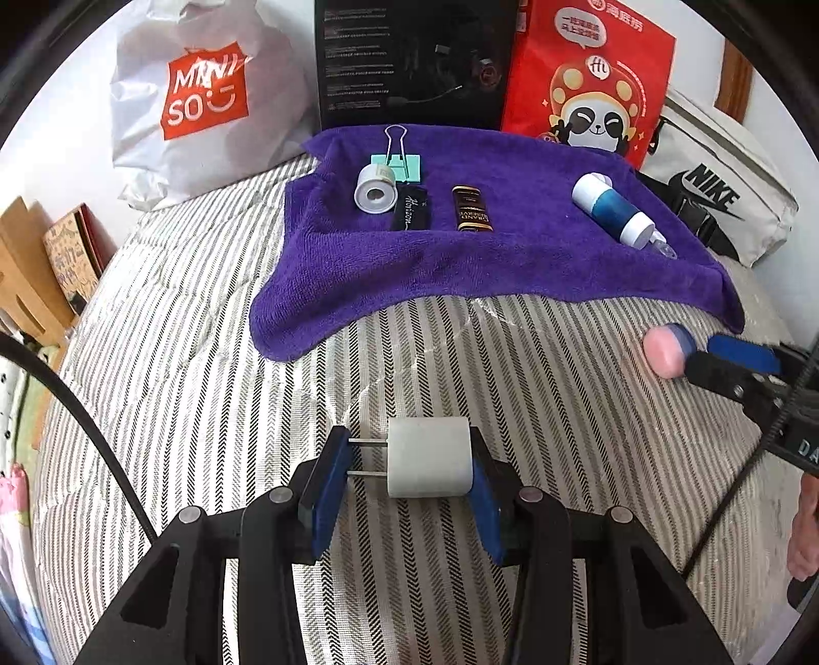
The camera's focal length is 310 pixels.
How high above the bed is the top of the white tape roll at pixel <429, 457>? 26 mm.
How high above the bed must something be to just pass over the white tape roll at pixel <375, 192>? 33 mm.
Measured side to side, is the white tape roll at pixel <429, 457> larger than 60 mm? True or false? False.
